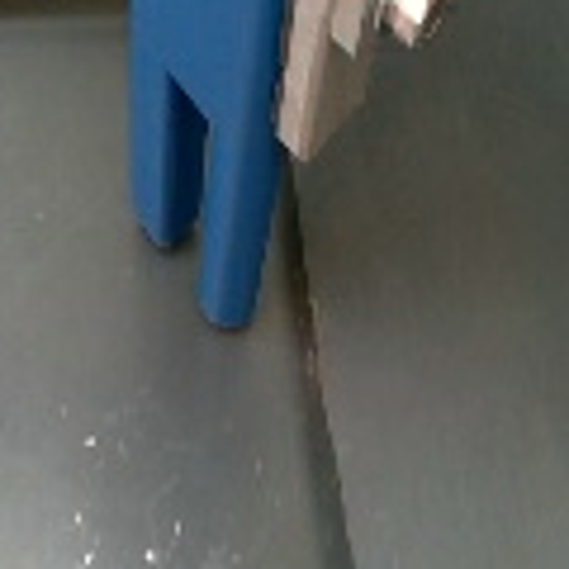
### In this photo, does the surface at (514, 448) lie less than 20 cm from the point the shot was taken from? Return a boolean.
True

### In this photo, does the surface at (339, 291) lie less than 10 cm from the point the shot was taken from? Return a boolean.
False

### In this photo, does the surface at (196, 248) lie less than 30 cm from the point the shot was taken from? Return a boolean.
True

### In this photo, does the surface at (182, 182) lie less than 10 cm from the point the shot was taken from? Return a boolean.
False

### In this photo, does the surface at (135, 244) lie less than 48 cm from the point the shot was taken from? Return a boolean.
True

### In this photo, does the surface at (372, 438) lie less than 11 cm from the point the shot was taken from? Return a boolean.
False

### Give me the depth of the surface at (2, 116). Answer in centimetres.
20.9

